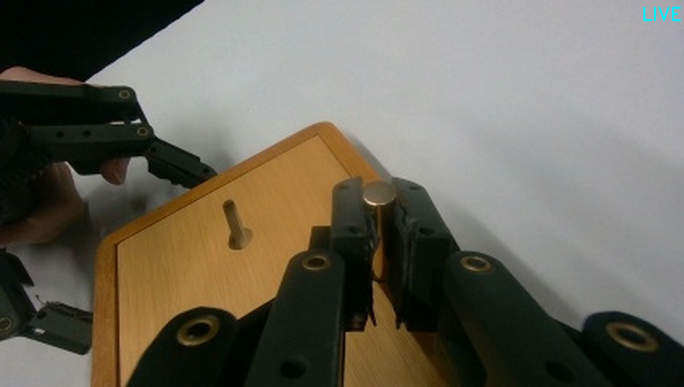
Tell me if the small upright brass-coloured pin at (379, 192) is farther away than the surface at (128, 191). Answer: no
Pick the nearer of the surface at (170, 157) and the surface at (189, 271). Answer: The surface at (189, 271) is closer.
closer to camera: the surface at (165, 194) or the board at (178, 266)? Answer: It's the board at (178, 266).
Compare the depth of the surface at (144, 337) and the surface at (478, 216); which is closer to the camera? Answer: The nearer one is the surface at (144, 337).
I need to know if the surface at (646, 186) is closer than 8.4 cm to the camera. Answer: no
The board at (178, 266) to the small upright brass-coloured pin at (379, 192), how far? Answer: It comes to 8.6 cm.
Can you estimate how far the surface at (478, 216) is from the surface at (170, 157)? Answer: 15.0 cm
